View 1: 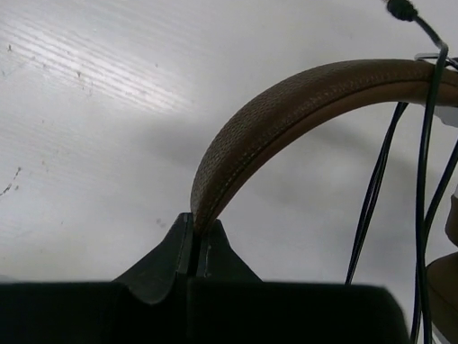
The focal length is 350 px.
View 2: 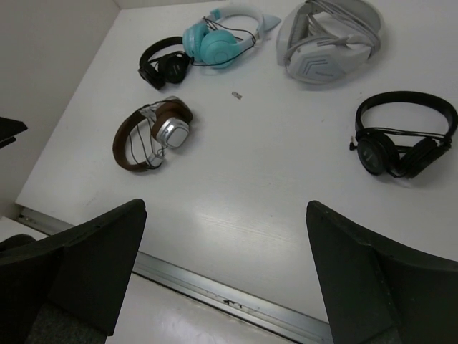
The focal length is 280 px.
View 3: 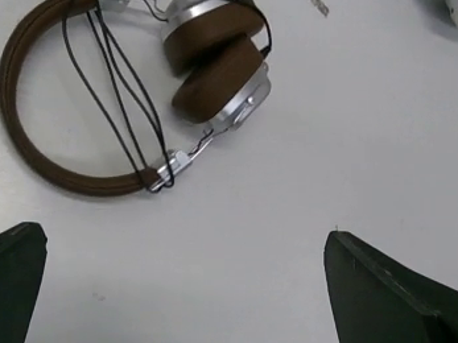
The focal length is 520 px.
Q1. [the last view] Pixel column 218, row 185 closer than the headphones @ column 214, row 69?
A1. Nope

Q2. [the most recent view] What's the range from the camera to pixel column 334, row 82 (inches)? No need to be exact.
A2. 20 inches

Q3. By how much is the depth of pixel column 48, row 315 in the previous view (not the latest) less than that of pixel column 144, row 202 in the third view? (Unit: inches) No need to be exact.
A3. 13 inches

